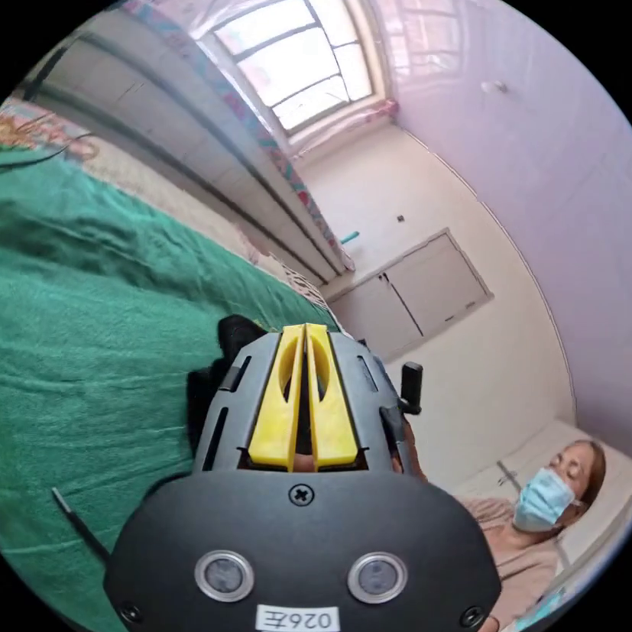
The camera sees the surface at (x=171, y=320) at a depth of 0.36 m.
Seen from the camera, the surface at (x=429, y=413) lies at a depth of 3.06 m.
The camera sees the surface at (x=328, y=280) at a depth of 3.83 m.
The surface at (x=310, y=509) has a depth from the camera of 0.04 m.
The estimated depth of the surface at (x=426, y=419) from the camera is 3.06 m.
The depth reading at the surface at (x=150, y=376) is 0.26 m.
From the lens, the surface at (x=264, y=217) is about 1.84 m away.
